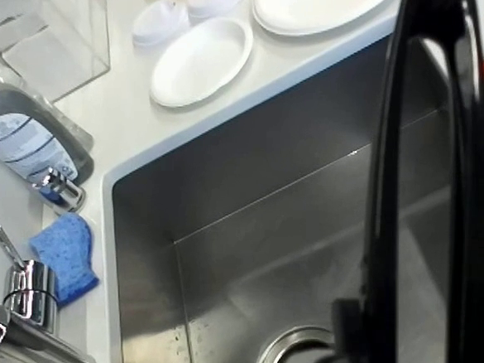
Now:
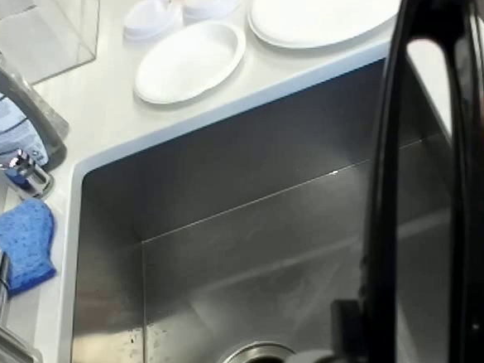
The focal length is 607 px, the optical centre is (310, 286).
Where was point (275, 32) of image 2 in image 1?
[281, 21]
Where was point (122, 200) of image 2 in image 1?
[151, 204]
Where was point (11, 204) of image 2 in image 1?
[49, 220]
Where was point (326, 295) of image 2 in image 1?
[358, 274]
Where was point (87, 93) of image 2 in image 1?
[106, 104]
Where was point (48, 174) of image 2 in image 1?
[79, 187]
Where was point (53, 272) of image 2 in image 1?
[96, 281]
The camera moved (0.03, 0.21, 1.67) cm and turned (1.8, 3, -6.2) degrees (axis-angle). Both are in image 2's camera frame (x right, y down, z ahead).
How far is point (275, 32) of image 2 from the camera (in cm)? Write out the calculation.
Match in image 1: (281, 21)
Lens distortion: small
With the camera's turn undone = (281, 21) rotated by (-1.8, -3, 6.2) degrees = (277, 39)
Parallax in y = 39 - 32 = 7 px, too small to triangulate
Depth by eye ~ 74.1 cm
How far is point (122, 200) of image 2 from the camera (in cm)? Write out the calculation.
Match in image 1: (151, 204)
Lens distortion: small
With the camera's turn undone = (151, 204) rotated by (-1.8, -3, 6.2) degrees = (126, 204)
Parallax in x = 126 - 122 = 4 px, too small to triangulate
Depth by eye ~ 80.9 cm
